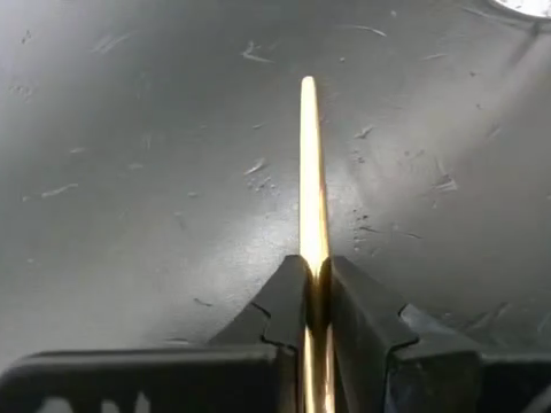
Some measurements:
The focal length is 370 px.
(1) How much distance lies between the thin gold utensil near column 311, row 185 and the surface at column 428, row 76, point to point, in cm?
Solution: approx. 4.3 cm
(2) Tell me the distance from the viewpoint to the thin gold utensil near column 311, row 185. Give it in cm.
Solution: approx. 9.9 cm
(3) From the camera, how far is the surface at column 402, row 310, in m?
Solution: approx. 0.070 m
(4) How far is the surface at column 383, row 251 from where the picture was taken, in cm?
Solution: approx. 9.3 cm
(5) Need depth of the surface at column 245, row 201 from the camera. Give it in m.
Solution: approx. 0.100 m
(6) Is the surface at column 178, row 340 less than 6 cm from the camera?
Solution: no
